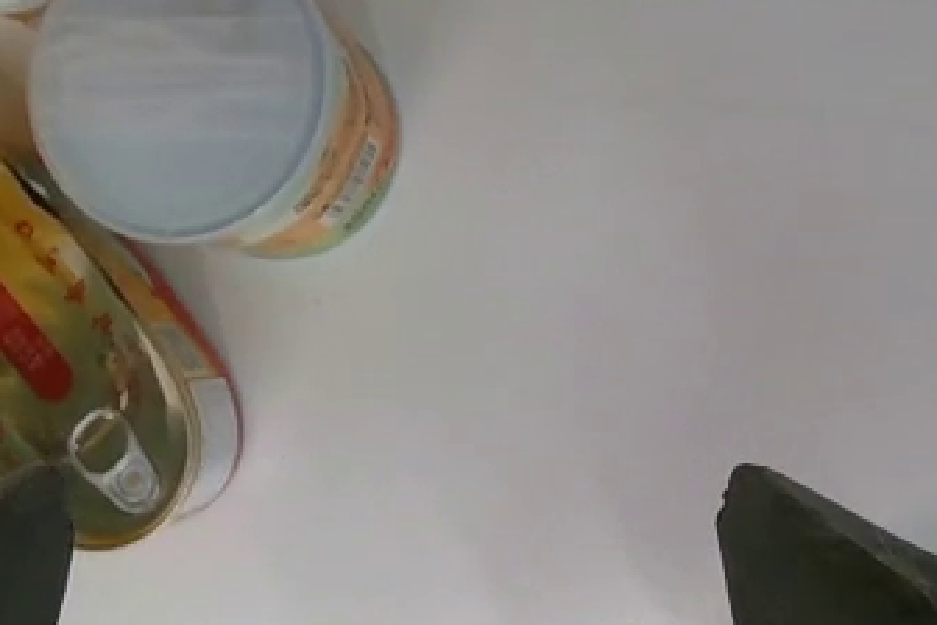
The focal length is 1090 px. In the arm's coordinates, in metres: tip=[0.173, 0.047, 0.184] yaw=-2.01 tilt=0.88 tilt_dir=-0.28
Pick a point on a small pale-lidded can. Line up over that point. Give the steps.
Small pale-lidded can: at (207, 113)
Going straight down, the gripper lands at: (506, 405)
Offset right in the picture ≈ -0.061 m
Offset up in the picture ≈ 0.071 m
Picture right, in the arm's axes = (cos(yaw), sin(yaw)) = (cos(-2.01), sin(-2.01)) = (-0.425, -0.905)
Picture up, in the arm's axes = (-sin(yaw), cos(yaw)) = (0.905, -0.425)
Move = offset right · picture right + offset up · picture up = -0.061 · (-0.425, -0.905) + 0.071 · (0.905, -0.425) = (0.090, 0.025) m
New position = tip + move = (0.173, 0.047) + (0.090, 0.025) = (0.263, 0.072) m
Length of the move = √(0.090² + 0.025²) = 0.093 m
Lined up before moving (within 0.02 m)? 0.093 ≥ 0.02, so no
